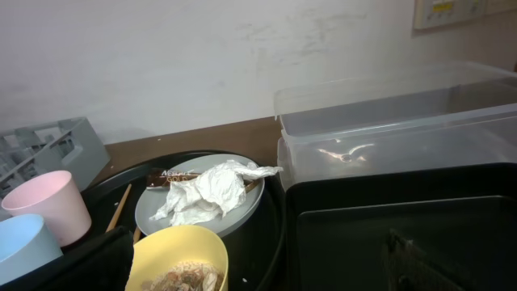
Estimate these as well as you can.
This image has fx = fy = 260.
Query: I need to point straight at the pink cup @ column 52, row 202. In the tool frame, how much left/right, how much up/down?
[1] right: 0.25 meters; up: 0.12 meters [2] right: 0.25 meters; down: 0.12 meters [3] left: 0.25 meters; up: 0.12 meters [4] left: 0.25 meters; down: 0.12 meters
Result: 4
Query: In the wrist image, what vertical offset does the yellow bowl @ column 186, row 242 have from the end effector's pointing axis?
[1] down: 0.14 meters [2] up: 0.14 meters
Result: 1
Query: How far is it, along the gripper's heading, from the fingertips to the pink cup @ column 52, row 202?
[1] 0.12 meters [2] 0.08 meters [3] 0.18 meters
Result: 3
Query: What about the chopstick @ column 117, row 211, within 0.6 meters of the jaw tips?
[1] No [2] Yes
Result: 2
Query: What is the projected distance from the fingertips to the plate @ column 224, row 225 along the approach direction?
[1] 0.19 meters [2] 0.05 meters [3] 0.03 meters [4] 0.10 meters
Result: 1
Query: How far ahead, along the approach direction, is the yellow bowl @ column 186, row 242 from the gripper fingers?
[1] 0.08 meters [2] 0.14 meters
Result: 2
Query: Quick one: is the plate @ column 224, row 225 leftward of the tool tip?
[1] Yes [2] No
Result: 1
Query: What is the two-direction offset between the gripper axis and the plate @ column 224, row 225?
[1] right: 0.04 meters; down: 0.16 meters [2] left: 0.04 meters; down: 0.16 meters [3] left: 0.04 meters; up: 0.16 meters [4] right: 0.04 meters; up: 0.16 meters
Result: 2
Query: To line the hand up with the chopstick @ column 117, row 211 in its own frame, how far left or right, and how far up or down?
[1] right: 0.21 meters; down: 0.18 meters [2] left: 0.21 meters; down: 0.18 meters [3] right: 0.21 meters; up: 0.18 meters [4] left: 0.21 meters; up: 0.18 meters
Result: 2
